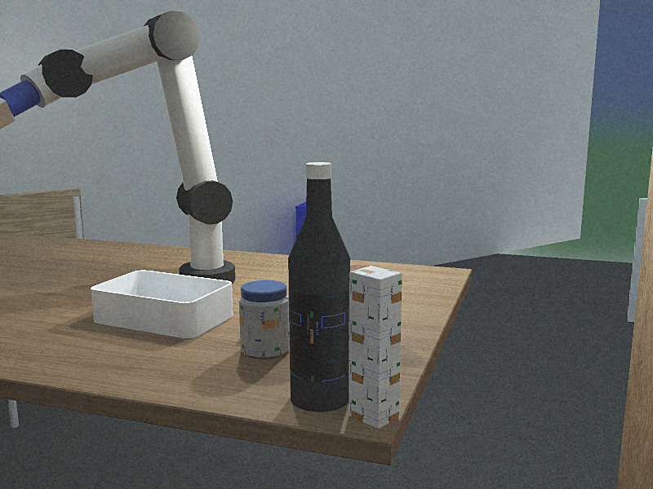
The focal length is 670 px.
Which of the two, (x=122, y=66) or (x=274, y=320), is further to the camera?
(x=122, y=66)

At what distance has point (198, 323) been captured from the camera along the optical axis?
107.6 cm

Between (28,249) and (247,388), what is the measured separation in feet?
3.377

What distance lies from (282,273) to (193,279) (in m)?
0.284

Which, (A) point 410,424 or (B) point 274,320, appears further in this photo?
(A) point 410,424

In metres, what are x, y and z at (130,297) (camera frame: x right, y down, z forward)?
(-0.322, 0.086, 1.096)

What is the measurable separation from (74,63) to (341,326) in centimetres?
75.8

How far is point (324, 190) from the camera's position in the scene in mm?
784

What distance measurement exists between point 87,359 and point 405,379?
0.465m

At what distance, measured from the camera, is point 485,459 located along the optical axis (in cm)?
234.8

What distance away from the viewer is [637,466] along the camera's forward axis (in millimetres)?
1225

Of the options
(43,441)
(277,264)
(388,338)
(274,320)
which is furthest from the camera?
(43,441)

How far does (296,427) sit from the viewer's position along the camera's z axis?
2.575 ft

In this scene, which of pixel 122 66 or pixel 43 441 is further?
pixel 43 441

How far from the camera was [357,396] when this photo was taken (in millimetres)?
793

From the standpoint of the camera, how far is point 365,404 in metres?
0.786

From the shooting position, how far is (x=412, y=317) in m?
1.162

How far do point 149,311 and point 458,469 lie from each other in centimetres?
155.4

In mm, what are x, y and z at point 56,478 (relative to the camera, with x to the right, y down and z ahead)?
(-904, 786, 2238)

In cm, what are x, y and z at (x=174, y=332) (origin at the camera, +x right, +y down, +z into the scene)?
(-24.4, 14.1, 107.3)

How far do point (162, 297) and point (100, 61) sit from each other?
17.57 inches

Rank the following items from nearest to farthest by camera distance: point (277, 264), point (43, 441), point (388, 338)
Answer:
point (388, 338), point (277, 264), point (43, 441)

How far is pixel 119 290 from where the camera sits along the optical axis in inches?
47.37
